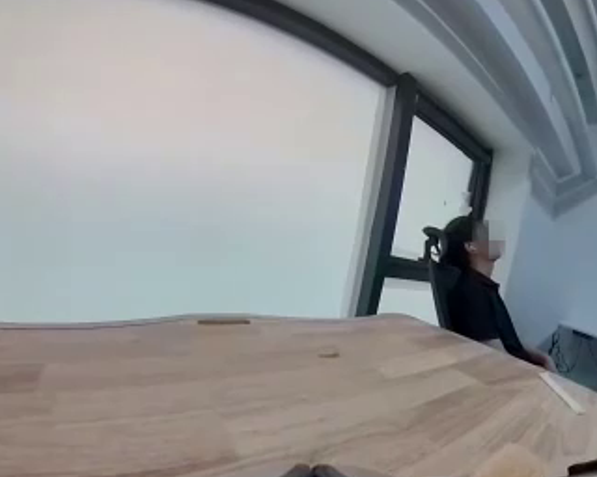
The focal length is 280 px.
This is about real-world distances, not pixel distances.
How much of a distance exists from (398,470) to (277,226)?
0.90 metres

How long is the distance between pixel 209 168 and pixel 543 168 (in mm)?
2177

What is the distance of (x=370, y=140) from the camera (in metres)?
1.25

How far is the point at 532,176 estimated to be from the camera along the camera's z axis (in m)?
1.52

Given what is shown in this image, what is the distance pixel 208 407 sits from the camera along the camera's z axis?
0.27 meters

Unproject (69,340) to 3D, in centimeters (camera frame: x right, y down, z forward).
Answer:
(-37.3, 14.1, 36.1)

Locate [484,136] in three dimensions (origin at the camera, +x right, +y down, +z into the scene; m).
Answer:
(1.085, -0.663, 1.540)

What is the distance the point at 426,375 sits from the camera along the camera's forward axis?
43.3 cm

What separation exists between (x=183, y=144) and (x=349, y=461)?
91.5cm

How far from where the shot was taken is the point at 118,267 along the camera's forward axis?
769 millimetres

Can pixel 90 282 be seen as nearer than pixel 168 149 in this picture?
Yes

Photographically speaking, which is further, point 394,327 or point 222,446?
point 394,327

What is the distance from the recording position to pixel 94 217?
730 mm

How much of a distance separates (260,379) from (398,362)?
0.935 ft

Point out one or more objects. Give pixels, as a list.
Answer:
- window (161, 149)

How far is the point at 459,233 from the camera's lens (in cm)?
105.3

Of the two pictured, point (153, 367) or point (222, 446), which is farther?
point (153, 367)

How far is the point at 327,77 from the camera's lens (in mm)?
1107
